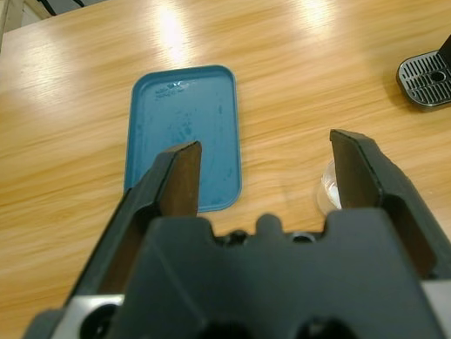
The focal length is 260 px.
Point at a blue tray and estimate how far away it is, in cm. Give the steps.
Position in the image: (183, 105)
Edge pixels: (128, 138), (238, 138)
Size in the image = 238 - 128 = 110 px
Physical size ≈ 17.0 cm
Depth = focal length × physical size / size in the image = 260 × 17.0 / 110 = 40.2 cm
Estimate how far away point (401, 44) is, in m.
0.418
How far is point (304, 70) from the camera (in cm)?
42.0
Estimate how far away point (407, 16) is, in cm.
43.4
